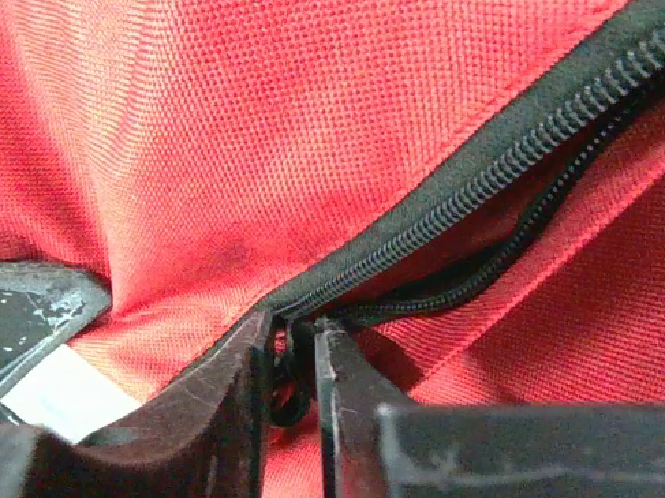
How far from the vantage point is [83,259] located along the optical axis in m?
0.159

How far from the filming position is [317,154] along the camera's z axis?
11.0cm

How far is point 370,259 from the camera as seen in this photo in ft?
0.389

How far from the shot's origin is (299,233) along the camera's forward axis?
12.6 centimetres

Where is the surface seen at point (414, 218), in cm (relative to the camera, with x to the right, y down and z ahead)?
(1.5, -0.5, 10.9)

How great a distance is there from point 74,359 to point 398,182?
0.239 m

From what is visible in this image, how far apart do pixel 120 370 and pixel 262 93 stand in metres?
0.106

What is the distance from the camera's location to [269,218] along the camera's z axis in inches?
4.88

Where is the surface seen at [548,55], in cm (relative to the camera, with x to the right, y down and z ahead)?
(3.1, -2.8, 8.7)

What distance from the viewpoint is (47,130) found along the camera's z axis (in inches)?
5.58

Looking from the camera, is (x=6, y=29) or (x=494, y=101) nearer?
(x=494, y=101)

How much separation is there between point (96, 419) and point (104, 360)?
14.6cm

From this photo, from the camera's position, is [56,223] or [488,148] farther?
[56,223]

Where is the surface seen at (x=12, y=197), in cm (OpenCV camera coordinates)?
(-8.1, -1.3, 14.7)

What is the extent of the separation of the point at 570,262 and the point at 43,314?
0.132m

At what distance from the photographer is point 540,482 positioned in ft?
0.104

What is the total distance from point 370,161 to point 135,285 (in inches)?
2.99

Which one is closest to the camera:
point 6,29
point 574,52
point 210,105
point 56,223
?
point 574,52

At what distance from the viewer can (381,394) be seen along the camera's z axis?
0.092m

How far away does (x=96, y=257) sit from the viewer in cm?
15.9

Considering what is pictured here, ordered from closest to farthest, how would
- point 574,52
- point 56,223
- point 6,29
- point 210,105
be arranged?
1. point 574,52
2. point 210,105
3. point 6,29
4. point 56,223

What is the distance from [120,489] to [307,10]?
7.7 centimetres

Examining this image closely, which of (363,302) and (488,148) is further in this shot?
(363,302)
